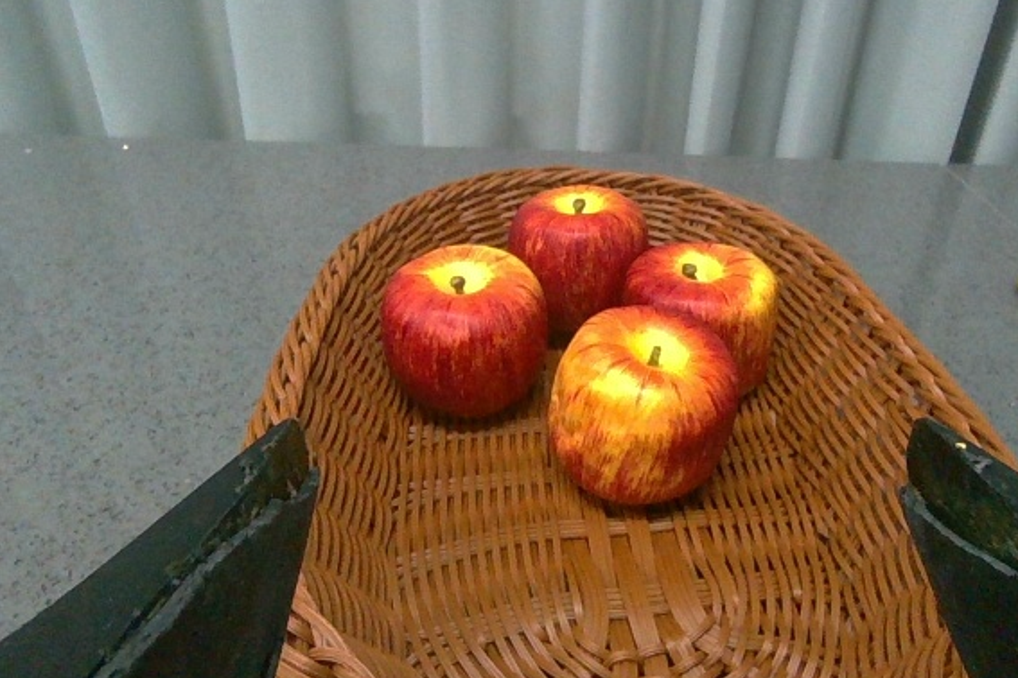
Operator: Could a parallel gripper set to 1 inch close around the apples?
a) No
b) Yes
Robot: a
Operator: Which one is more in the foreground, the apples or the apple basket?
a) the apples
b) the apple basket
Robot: a
